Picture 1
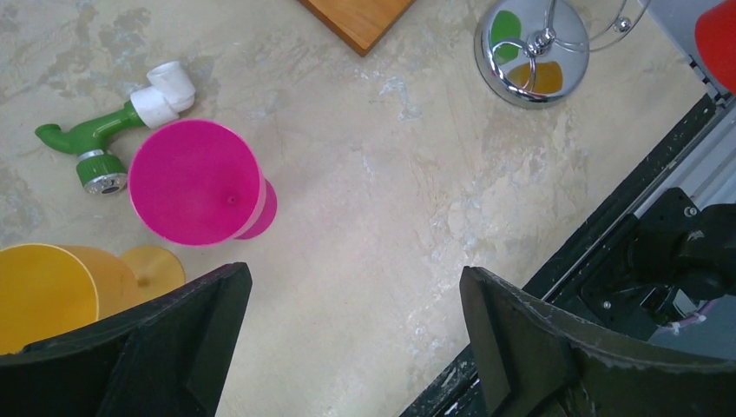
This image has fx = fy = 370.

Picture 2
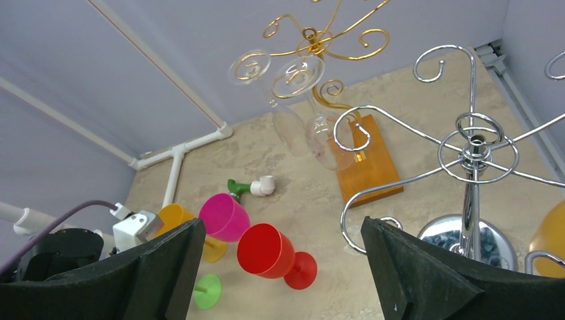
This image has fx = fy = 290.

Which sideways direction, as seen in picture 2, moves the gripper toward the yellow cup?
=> Right
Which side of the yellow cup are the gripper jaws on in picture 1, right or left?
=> Right
